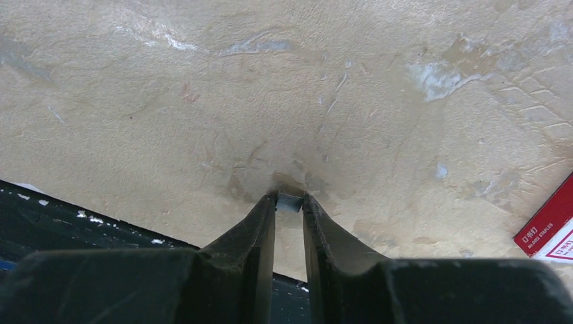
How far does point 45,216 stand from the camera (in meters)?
0.15

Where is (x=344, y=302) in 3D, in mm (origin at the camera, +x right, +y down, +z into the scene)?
(9, 23, 50)

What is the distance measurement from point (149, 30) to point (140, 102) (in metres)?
0.03

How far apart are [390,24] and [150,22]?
0.09m

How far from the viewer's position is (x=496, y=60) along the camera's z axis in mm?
112

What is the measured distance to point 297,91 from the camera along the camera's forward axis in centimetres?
11.8

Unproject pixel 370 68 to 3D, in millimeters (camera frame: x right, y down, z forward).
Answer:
(30, -38, 113)

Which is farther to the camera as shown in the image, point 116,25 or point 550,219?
point 550,219

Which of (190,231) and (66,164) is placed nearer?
(66,164)

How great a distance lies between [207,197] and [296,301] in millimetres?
101

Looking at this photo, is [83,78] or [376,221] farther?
[376,221]

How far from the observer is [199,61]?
111 millimetres

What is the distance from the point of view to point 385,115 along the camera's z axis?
125mm

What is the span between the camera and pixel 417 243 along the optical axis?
6.72 inches

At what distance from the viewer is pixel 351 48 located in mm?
109

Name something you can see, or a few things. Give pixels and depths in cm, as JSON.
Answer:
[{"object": "staples", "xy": [290, 200], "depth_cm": 15.0}, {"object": "red-and-white box", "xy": [551, 233], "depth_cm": 14.8}]

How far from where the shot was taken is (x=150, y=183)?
0.475 ft

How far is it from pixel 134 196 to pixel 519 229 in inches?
8.32
